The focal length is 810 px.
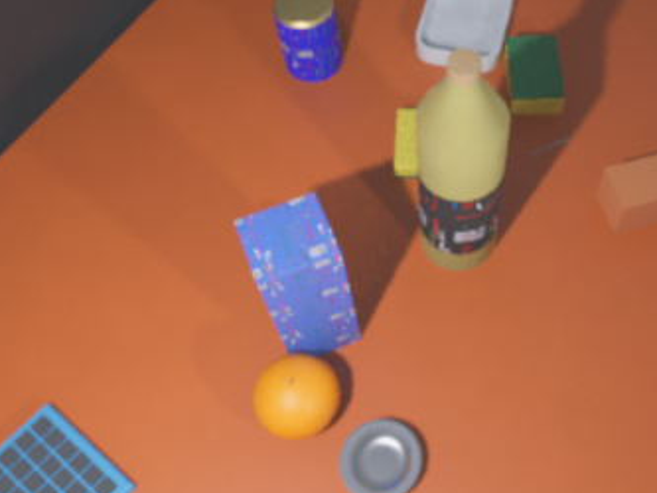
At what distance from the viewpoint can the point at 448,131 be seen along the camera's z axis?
70.8 cm

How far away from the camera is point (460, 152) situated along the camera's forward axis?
71.6cm

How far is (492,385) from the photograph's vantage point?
0.854m

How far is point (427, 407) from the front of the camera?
2.799 ft

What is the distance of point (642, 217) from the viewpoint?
0.895 m

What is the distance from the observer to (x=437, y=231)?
858 millimetres

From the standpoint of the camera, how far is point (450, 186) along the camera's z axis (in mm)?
766

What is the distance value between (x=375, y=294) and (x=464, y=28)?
413 mm

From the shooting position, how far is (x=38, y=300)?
0.971m

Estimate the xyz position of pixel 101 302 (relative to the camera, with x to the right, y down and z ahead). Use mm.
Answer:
(-240, 60, 960)

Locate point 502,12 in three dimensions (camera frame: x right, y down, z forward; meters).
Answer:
(0.241, -0.327, 1.096)

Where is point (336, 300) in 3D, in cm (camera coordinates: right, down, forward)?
(1.0, 5.2, 79.6)

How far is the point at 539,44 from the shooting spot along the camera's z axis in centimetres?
101.7
